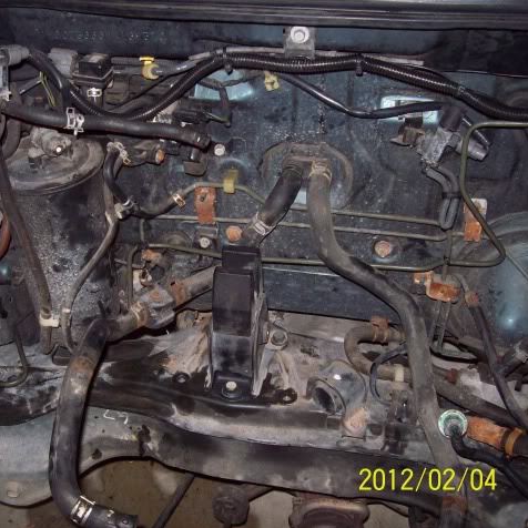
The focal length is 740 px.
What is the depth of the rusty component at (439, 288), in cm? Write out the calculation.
Endpoints: (413, 274), (459, 298)
Actual size ≈ 6.3 cm
Size in the image = √((459 − 413)² + (298 − 274)²) = 52 px
Distance from the camera = focal length × actual size / size in the image = 740 × 6.3 / 52 = 89.7 cm
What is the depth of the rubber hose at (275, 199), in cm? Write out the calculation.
Endpoints: (301, 164), (248, 246)
Actual size ≈ 11.2 cm
Size in the image = √((301 − 248)² + (246 − 164)²) = 98 px
Distance from the camera = focal length × actual size / size in the image = 740 × 11.2 / 98 = 84.6 cm
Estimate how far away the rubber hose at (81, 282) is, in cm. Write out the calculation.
Endpoints: (114, 207), (63, 342)
Actual size ≈ 16.2 cm
Size in the image = √((114 − 63)² + (342 − 207)²) = 144 px
Distance from the camera = focal length × actual size / size in the image = 740 × 16.2 / 144 = 83.2 cm
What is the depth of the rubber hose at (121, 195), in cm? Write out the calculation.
Endpoints: (107, 150), (179, 205)
Actual size ≈ 10.1 cm
Size in the image = √((179 − 107)² + (205 − 150)²) = 91 px
Distance from the camera = focal length × actual size / size in the image = 740 × 10.1 / 91 = 82.1 cm
